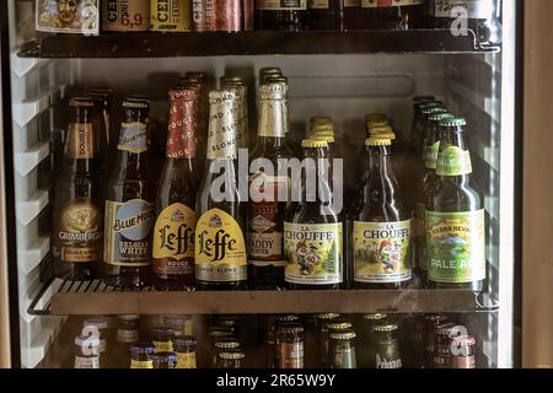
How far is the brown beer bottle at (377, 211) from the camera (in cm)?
158.5
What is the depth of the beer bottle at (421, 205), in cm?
166.2
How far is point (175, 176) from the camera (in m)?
1.615
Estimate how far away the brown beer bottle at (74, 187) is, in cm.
168.2
